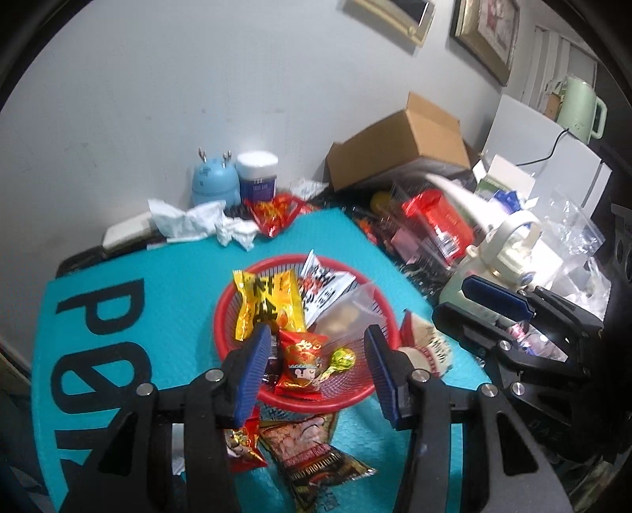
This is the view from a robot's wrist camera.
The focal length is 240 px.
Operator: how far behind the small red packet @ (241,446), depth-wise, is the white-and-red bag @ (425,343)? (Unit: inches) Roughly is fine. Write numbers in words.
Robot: three inches
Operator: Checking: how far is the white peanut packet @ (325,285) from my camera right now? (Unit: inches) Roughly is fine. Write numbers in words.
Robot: ten inches
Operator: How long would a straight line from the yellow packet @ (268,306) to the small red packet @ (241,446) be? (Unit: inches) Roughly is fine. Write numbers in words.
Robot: five inches
